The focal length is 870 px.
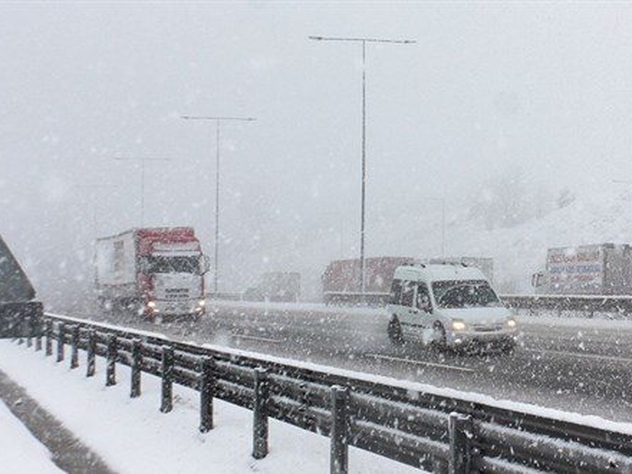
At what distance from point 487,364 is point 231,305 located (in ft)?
128

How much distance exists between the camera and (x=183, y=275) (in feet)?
118

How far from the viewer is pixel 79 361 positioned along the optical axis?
19.4 m

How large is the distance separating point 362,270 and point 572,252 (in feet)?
37.3

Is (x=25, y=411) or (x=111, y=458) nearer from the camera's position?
(x=111, y=458)

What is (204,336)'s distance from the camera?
26320 mm

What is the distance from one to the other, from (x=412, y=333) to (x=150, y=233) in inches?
729

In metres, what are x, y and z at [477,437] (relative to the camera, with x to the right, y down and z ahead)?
(1.10, 1.36, 5.89)

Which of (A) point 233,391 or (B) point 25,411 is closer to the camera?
(A) point 233,391

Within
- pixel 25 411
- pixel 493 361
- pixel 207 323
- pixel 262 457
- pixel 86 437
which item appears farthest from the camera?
pixel 207 323

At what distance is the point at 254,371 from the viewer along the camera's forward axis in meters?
9.32

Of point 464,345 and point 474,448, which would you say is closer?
point 474,448

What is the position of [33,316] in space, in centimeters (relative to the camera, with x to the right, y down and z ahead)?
(-368, 104, 1166)

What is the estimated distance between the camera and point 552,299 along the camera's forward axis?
34.7m

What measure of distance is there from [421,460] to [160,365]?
7.06 meters

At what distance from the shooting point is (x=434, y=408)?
6.76m

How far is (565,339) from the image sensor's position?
2264cm

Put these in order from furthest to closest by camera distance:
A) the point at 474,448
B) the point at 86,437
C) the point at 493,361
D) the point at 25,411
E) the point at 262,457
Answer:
the point at 493,361 → the point at 25,411 → the point at 86,437 → the point at 262,457 → the point at 474,448

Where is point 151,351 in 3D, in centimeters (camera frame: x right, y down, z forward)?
(-246, 171, 1325)

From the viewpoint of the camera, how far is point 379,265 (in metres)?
60.0

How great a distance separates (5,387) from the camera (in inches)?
644

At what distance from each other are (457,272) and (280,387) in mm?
12339

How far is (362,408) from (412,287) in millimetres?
13674
